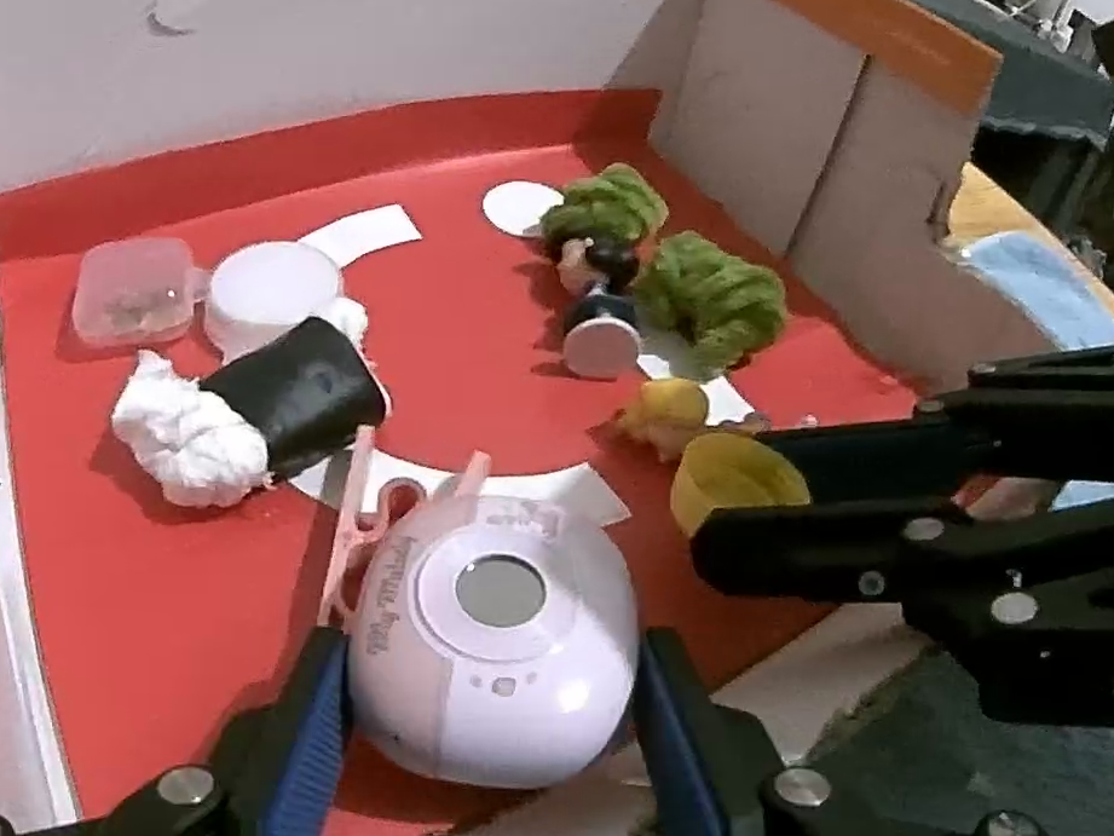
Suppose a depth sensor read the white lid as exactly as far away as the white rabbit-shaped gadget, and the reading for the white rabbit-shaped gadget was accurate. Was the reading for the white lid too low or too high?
too low

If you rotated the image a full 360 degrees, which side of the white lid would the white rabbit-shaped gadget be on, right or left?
right

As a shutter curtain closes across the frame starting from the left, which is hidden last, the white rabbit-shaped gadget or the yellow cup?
the yellow cup

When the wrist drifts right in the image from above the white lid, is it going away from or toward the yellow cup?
toward

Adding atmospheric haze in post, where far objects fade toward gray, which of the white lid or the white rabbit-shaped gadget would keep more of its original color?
the white rabbit-shaped gadget

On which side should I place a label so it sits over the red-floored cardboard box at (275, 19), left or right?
left

